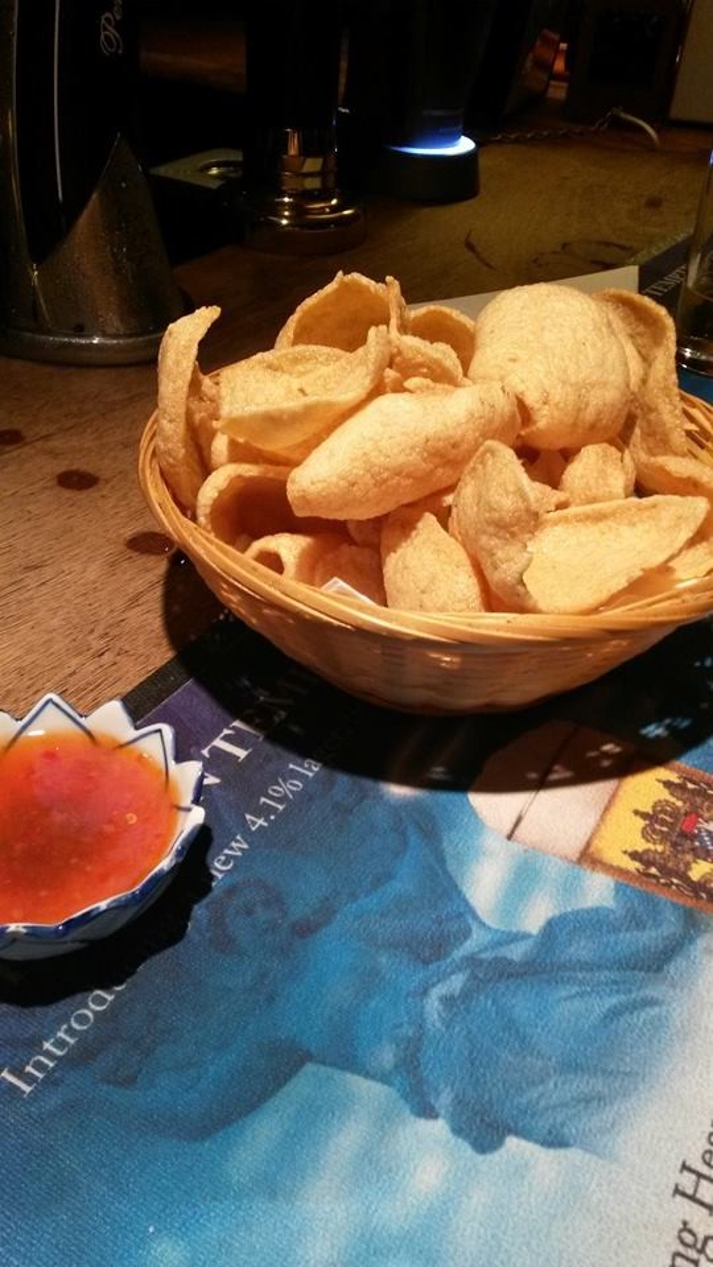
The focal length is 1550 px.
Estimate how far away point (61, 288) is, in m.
1.04
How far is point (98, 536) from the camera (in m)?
0.92
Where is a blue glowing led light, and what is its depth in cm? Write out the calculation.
Location: (437, 149)
Edge pixels: (387, 148), (474, 147)
Apparent span = √((474 - 387)² + (148 - 147)²) = 87 px
Real span ≈ 7.9 cm
Distance = focal length × real span / apparent span = 1550 × 7.9 / 87 = 140.7 cm
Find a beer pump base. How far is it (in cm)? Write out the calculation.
Location: (431, 172)
Edge pixels: (378, 172), (477, 170)
Apparent span = √((477 - 378)² + (172 - 170)²) = 99 px
Real span ≈ 8.9 cm
Distance = focal length × real span / apparent span = 1550 × 8.9 / 99 = 139.3 cm
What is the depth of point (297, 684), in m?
0.83
